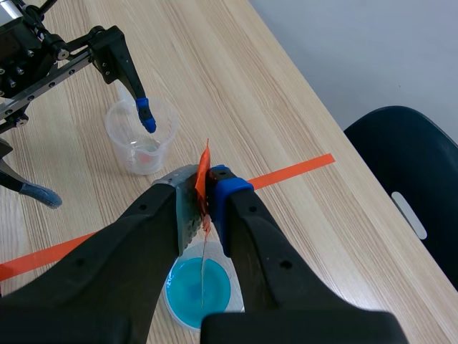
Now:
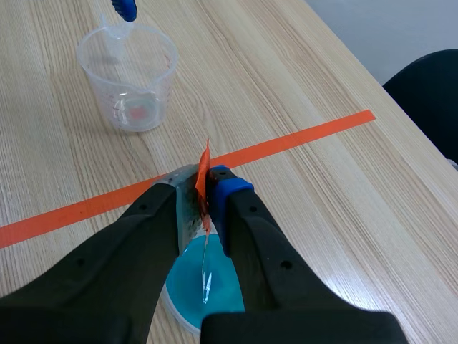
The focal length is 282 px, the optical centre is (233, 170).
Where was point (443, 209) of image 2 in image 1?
[380, 238]
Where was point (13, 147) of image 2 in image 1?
[51, 185]
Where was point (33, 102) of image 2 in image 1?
[64, 148]
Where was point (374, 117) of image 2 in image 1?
[334, 160]
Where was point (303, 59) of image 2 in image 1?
[279, 108]
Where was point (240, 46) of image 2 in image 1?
[228, 97]
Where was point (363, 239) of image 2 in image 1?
[313, 261]
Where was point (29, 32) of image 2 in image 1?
[59, 87]
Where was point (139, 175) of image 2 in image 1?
hidden
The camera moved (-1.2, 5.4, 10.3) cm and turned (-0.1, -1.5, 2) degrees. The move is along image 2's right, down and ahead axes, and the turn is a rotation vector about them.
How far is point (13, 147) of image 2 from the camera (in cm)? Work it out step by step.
In image 1: (51, 185)
Lens distortion: small
Corrected for the turn = (51, 185) rotated by (0.1, 1.5, -2) degrees = (62, 190)
Shift in x = 62 - 13 = 49 px
Pixels from centre = 62 - 233 = -171 px
Depth = (focal length · move right - pixels from centre · move ahead) / shift = (282 · (-1.2) - (-171) · 10.3) / 49 = (-338.4 - (-1761.3)) / 49 = 1422.9 / 49 = 29.0 cm
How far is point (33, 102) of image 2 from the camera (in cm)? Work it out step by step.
In image 1: (64, 148)
Lens distortion: small
Corrected for the turn = (64, 148) rotated by (0.1, 1.5, -2) degrees = (73, 154)
Shift in y = 154 - 102 = 52 px
Pixels from centre = 154 - 170 = -16 px
Depth = (focal length · move down - pixels from centre · move ahead) / shift = (282 · 5.4 - (-16) · 10.3) / 52 = (1522.8 - (-164.8)) / 52 = 1687.6 / 52 = 32.5 cm
